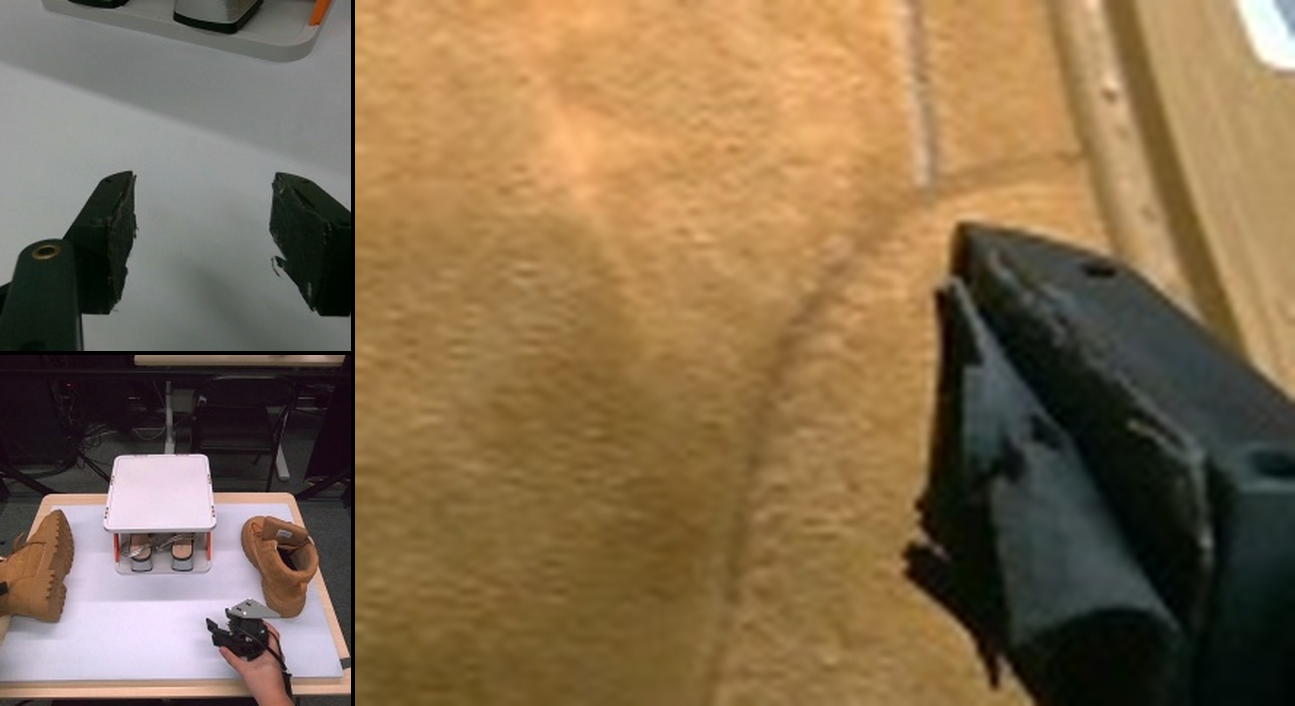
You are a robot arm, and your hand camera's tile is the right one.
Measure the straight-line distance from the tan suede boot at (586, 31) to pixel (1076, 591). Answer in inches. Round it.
3 in
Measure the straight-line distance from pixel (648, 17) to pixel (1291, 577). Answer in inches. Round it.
3 in
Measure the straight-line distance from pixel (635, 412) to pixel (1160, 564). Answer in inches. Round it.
2 in
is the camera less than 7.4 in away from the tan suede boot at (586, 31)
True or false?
true
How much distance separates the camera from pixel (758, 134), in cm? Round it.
14 cm
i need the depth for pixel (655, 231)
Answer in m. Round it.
0.13 m
